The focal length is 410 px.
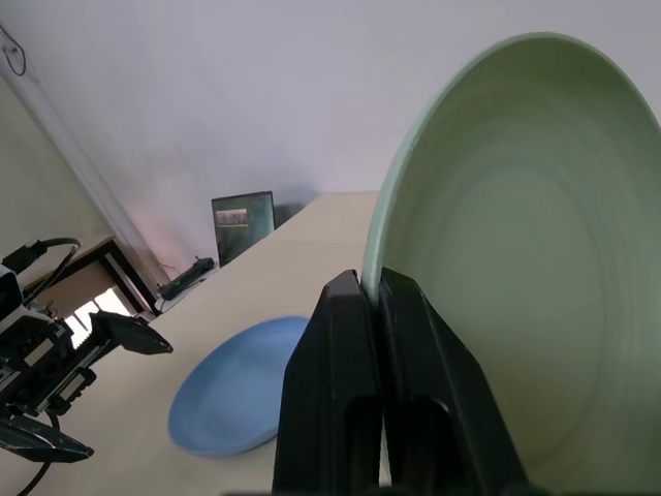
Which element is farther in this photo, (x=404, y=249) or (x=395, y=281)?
(x=404, y=249)

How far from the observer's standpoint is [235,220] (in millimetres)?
1066

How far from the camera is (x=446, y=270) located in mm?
126

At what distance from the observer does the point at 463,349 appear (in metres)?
0.069

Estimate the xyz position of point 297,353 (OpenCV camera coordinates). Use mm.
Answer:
(-5, 18, 69)

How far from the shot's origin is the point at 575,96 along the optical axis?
0.142 meters

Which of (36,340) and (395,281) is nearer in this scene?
(395,281)

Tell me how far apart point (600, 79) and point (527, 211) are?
0.166 feet

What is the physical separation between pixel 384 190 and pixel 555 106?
0.093 metres

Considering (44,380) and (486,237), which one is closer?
(486,237)

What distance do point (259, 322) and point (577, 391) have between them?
390mm

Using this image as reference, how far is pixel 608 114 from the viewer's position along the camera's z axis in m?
0.151

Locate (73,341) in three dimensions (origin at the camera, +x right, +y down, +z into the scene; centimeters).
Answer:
(-19.9, 7.3, 31.9)

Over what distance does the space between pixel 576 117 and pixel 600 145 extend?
1.9 centimetres

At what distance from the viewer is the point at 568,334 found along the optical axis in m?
0.157

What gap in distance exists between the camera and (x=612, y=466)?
14.3cm

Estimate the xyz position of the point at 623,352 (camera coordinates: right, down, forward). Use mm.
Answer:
(121, 42, 165)

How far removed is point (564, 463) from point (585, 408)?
0.025 metres

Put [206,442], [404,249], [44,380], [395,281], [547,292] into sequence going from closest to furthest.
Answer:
1. [395,281]
2. [404,249]
3. [547,292]
4. [44,380]
5. [206,442]

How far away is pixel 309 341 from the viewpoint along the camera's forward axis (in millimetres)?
71

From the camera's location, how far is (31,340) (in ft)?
0.899

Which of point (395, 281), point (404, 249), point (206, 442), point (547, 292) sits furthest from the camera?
point (206, 442)

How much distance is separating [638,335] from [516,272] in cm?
7.2
